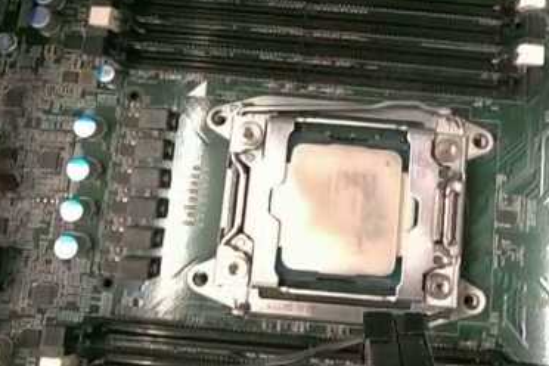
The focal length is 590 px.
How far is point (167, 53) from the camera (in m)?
0.211
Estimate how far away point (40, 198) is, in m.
0.204
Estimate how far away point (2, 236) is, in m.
0.202
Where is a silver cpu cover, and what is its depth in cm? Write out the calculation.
Location: (344, 199)
Edges: (223, 205), (462, 216)
Span in pixels = √((462 − 223)² + (216 − 205)²) = 239 px
Physical span ≈ 8.2 cm
Distance from the camera = focal length × physical span ÷ span in pixels = 590 × 8.2 ÷ 239 = 20.2 cm
